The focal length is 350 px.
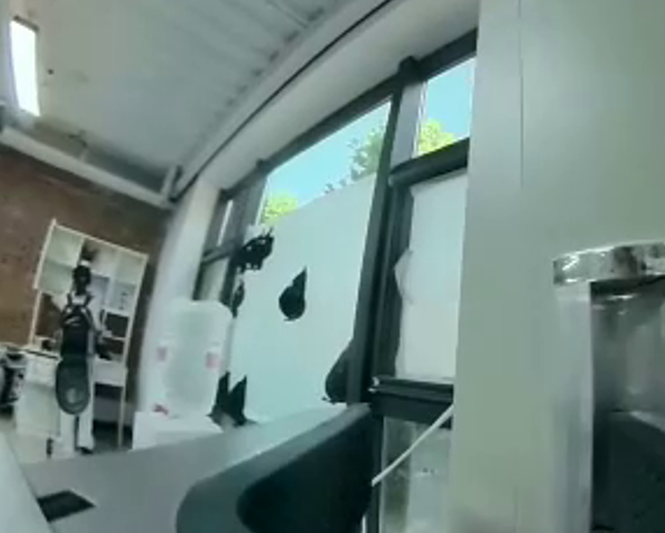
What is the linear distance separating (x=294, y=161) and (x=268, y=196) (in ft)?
1.18

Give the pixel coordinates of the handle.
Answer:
[621, 396]

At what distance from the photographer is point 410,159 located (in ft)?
4.65

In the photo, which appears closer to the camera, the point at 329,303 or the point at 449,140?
the point at 449,140

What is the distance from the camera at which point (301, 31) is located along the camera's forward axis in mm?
1932

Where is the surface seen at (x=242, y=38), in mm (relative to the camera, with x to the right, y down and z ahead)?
(-656, -1380, 2088)

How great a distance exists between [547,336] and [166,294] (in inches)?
146.22

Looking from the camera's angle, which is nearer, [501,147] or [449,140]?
[501,147]

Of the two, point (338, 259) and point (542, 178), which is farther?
point (338, 259)

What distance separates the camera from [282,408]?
176.7 centimetres

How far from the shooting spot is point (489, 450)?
111 millimetres

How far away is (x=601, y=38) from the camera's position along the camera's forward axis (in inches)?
4.12

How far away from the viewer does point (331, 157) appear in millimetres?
2087

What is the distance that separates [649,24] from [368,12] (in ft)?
5.87

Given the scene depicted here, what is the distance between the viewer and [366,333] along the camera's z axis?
4.080 ft

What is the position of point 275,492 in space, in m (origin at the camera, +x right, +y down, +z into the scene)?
(-0.013, 0.042, 0.066)

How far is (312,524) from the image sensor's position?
73 mm

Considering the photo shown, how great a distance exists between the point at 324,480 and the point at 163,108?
11.621 feet
